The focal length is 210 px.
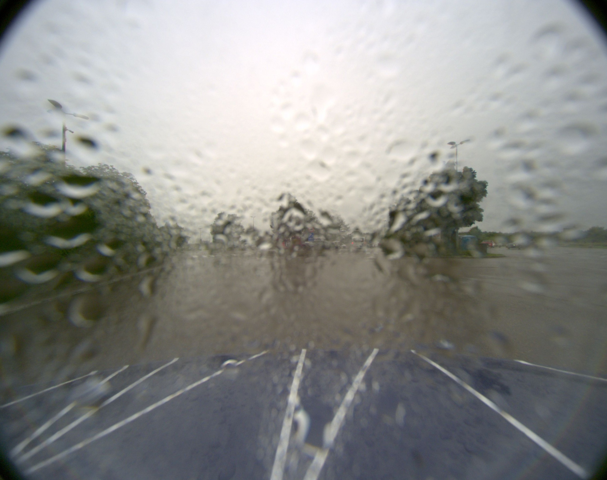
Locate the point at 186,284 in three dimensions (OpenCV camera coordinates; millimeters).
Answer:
(-4775, 1717, 8620)

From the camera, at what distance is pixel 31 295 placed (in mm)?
6739

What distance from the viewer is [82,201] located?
11.8m

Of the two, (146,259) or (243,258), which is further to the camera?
(243,258)

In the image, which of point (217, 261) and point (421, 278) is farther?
point (217, 261)

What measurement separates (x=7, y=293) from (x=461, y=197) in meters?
22.8

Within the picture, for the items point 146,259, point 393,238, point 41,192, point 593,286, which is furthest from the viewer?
point 393,238

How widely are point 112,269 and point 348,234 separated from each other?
7234 cm

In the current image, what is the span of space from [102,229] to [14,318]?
249 inches

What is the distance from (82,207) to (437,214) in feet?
74.0

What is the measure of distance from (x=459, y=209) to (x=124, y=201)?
29.6 m

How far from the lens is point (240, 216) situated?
4077cm

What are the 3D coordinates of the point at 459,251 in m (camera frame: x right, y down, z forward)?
(14.19, 0.81, 19.60)

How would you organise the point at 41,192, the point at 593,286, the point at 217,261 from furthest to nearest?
1. the point at 217,261
2. the point at 41,192
3. the point at 593,286

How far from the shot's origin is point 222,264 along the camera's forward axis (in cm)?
1616

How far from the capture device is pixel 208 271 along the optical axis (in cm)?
1189

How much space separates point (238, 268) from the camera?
13.4 meters

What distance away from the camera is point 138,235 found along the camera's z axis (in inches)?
520

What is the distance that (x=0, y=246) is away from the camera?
5.94 m

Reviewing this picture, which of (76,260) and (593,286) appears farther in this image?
(76,260)

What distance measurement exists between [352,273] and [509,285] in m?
5.63

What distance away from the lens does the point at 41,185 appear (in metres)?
10.0

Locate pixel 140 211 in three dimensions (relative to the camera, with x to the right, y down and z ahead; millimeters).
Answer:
(-16275, -3014, 21110)
